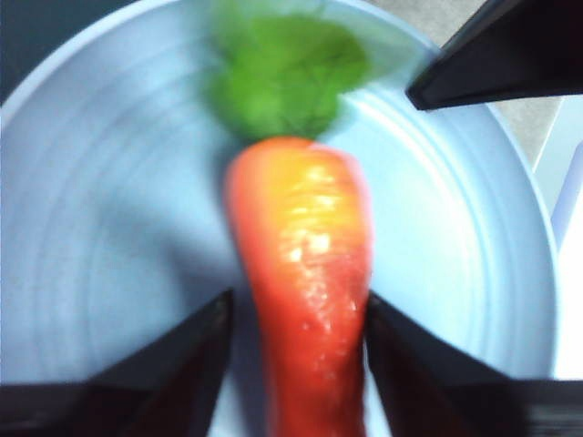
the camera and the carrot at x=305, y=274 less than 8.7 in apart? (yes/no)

yes

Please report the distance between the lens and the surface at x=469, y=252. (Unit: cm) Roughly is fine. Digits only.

18

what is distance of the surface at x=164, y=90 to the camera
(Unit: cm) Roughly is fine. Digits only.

15

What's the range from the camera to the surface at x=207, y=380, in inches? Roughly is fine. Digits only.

4

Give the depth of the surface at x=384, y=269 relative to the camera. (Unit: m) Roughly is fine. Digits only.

0.17

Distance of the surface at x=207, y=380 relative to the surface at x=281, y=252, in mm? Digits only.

39

